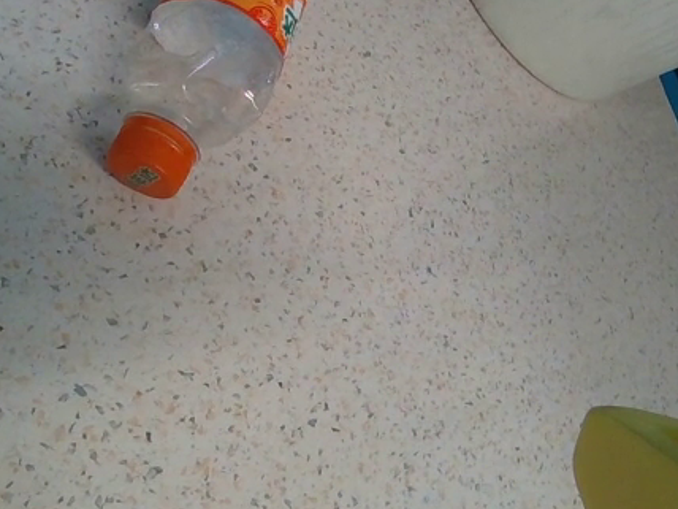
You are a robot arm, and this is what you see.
The approach-axis offset between the TCP and the orange-capped bottle located at (x=220, y=37) is 16.9 cm.
Measured against the claw, the orange-capped bottle located at (x=220, y=37) lies left.
Viewed through the wrist-mounted camera, the orange-capped bottle located at (x=220, y=37) is displaced vertically from the gripper's boresight by 2.5 cm up.
